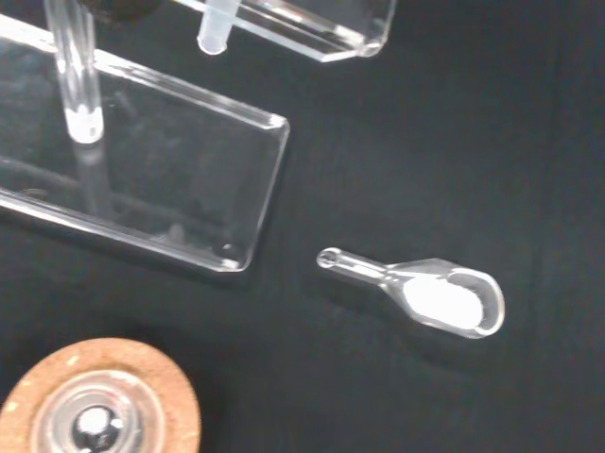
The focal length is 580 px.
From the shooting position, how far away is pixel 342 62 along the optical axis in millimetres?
363

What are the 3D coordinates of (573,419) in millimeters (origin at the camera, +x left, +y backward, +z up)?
(-150, -325, -108)

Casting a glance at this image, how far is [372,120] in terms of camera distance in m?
0.354

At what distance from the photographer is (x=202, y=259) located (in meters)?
0.298

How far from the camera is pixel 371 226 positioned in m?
0.330

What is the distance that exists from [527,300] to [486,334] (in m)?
0.045

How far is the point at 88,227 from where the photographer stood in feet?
0.944

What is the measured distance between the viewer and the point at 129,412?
0.787 feet

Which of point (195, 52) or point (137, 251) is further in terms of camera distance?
point (195, 52)

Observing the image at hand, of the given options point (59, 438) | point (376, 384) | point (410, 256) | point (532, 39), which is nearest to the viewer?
point (59, 438)

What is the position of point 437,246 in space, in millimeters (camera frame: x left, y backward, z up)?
(-77, -338, -11)

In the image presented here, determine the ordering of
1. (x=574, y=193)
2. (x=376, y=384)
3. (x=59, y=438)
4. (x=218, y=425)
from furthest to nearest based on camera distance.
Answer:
(x=574, y=193) > (x=376, y=384) > (x=218, y=425) > (x=59, y=438)

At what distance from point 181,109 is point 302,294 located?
0.123 meters

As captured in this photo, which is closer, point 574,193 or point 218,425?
point 218,425

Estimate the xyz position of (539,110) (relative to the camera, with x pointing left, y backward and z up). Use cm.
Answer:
(-15.8, -39.2, 7.9)

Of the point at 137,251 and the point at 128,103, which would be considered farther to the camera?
the point at 128,103

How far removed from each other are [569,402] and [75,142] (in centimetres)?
30.4

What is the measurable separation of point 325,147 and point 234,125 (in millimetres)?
54

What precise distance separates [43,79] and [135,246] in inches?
4.06

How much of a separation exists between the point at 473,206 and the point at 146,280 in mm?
197

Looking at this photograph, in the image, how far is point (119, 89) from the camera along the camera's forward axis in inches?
12.45

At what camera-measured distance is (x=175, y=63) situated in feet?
1.087

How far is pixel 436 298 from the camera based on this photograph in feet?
1.043
